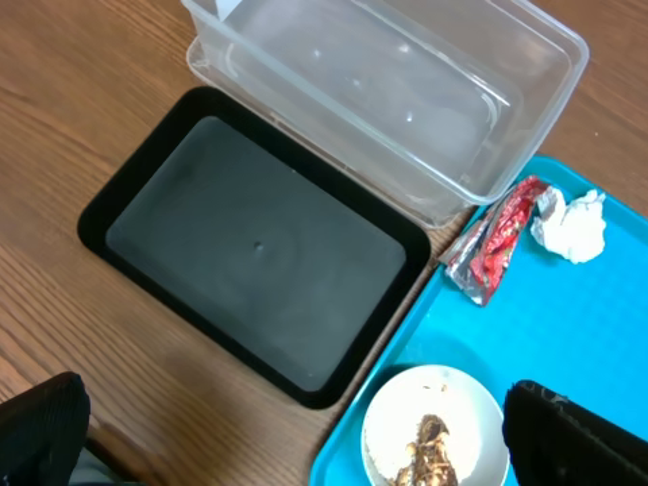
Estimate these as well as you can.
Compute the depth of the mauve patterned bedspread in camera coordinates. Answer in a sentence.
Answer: I can't answer that: there isn't a mauve patterned bedspread in the photo.
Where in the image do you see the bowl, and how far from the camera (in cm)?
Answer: (432, 432), 37.8 centimeters
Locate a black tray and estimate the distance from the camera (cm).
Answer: (257, 243), 41.2 centimeters
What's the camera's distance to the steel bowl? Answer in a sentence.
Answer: I can't tell, because I don't see any steel bowl.
